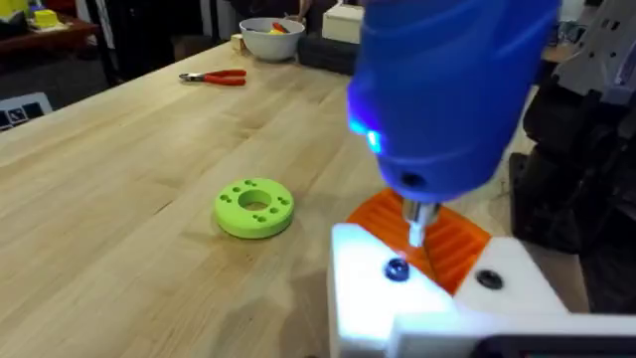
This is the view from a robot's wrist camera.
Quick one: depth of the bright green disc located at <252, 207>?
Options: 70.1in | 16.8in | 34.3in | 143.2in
16.8in

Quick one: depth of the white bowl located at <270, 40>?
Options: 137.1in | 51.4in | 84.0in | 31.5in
31.5in

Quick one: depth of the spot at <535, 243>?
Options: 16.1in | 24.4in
16.1in

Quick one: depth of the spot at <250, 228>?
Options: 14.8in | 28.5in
14.8in

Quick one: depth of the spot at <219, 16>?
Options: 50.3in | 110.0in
110.0in

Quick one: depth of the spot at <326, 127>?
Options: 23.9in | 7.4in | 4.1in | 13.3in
23.9in

